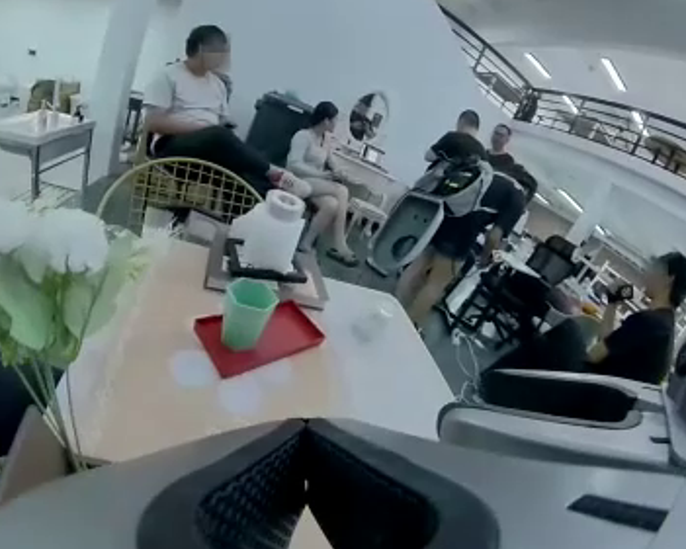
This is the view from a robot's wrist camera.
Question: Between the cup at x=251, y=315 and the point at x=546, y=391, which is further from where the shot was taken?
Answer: cup at x=251, y=315

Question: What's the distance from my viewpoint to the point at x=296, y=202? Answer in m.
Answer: 0.518

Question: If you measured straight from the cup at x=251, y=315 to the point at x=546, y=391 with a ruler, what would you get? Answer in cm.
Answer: 32.4

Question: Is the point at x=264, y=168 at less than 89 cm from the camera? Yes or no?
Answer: no

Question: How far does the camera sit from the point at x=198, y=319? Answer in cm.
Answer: 39.5

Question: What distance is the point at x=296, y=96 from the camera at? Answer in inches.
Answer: 99.9

